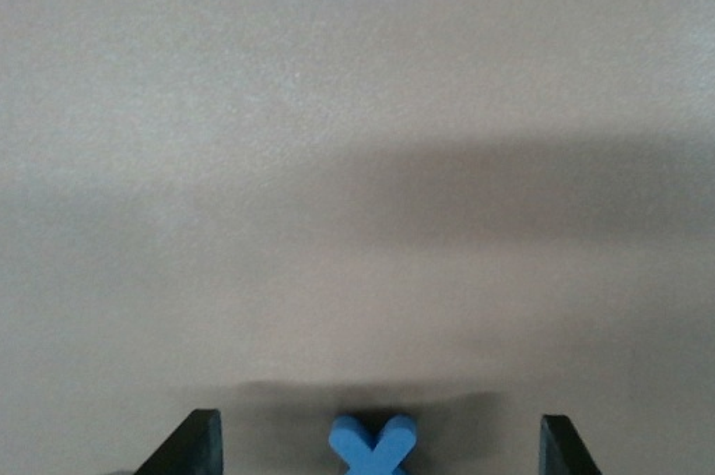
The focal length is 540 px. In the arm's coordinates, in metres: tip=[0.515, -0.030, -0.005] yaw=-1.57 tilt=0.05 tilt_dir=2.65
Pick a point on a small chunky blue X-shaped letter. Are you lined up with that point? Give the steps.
Small chunky blue X-shaped letter: pixel (375, 474)
Where the gripper would land: (381, 439)
Gap right in the image ≈ -0.001 m
Gap up in the image ≈ -0.009 m
Image right, in the arm's axes = (cos(yaw), sin(yaw)) = (cos(-1.57), sin(-1.57)) = (0.001, -1.000)
Image up, in the arm's axes = (-sin(yaw), cos(yaw)) = (1.000, 0.001)
Move = gap right * image right + gap up * image up = -0.001 * (0.001, -1.000) + (-0.009) * (1.000, 0.001) = (-0.009, 0.001) m
Target = tip + move = (0.515, -0.030) + (-0.009, 0.001) = (0.506, -0.029) m
Length of the move = sqrt((-0.009)^2 + 0.001^2) = 0.009 m
Lined up (within 0.02 m)? 0.009 < 0.02, so yes
